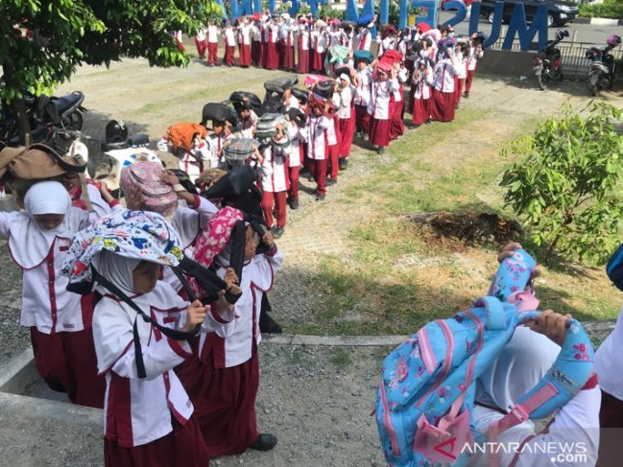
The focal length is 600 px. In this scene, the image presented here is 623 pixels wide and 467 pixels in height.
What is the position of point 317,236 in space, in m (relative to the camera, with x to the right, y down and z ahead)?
(0.07, 0.03, 7.33)

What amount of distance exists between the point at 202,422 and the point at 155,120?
9745 millimetres

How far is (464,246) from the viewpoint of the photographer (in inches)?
274

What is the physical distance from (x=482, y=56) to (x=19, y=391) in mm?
14971

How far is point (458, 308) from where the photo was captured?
5.69m

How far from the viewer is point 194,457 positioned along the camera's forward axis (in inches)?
117

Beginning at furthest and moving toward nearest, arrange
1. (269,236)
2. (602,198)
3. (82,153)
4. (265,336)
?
(82,153) → (602,198) → (265,336) → (269,236)

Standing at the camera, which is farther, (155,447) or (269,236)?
(269,236)

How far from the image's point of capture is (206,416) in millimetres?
3617

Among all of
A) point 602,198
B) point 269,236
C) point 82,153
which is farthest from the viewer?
point 82,153

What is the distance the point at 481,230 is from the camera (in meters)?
7.16

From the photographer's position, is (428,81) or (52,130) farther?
(428,81)

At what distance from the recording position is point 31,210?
3.68 meters

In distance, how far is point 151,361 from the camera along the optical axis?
2.52m

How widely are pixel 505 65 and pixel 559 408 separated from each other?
1666 centimetres

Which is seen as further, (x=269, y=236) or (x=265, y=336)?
(x=265, y=336)

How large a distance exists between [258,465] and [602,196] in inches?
178

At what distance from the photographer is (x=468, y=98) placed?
14.4 metres

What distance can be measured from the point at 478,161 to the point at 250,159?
4.92m

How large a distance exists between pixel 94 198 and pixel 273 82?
223 inches

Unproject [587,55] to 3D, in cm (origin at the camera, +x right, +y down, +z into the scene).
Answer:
(705, -455, 1525)

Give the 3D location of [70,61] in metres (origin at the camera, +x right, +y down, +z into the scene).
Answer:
(-2.64, -1.89, 6.67)

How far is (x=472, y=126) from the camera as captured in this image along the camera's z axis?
12.1 meters
